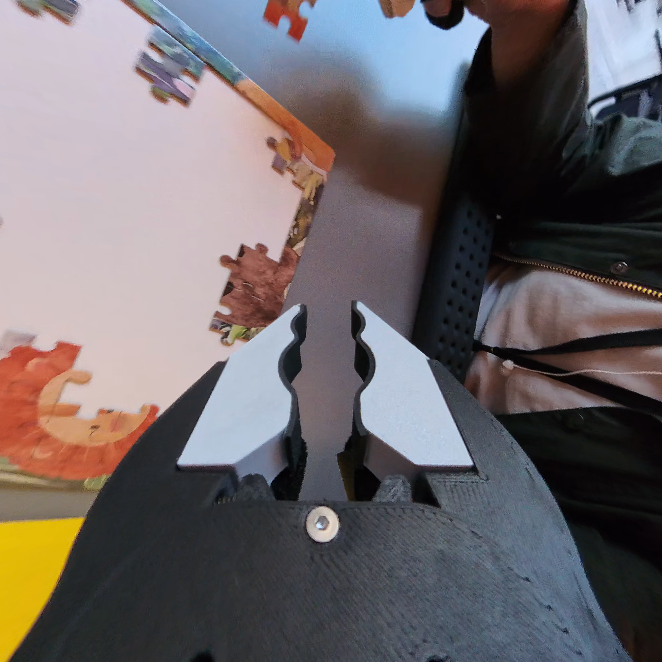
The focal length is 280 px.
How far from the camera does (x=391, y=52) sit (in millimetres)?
280

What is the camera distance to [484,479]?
60 millimetres

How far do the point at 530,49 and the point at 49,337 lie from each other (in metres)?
0.41

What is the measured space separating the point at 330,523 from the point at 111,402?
0.18m

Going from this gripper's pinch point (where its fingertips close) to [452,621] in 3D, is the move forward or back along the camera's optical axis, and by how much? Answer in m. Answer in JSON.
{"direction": "back", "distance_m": 0.113}

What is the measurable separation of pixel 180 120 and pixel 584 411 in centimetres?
43.4

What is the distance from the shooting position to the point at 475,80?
0.897 ft

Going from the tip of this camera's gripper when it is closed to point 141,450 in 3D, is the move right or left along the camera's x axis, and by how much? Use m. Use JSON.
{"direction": "left", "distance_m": 0.045}

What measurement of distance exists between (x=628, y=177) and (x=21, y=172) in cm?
51.6

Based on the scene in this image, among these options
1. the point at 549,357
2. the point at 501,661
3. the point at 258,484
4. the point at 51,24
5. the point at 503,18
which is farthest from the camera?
the point at 549,357

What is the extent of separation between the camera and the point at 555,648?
0.04 meters

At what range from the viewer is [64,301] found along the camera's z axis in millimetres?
160

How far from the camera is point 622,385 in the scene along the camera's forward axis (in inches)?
10.60

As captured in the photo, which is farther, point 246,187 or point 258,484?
point 246,187

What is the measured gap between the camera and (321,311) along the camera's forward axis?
0.25m

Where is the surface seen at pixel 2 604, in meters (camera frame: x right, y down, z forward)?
(-0.126, 0.105, 0.107)

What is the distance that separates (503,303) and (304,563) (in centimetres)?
39.7

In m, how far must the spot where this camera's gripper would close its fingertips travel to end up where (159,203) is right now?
0.14

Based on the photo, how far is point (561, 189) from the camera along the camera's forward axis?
34.5cm

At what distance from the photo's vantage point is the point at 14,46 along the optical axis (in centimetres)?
14.5

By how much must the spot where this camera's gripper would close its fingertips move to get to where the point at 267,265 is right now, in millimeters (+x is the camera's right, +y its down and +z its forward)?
(-50, -38, 69)

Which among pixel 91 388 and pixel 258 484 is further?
pixel 91 388

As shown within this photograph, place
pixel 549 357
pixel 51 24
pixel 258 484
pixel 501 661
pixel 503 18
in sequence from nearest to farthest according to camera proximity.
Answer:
pixel 501 661
pixel 258 484
pixel 51 24
pixel 503 18
pixel 549 357

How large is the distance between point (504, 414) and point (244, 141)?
389 millimetres

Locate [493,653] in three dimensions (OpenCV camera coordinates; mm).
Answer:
(22, 43, 37)

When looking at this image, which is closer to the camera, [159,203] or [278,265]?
[159,203]

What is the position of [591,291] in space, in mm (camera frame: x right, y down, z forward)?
(275, -41, 294)
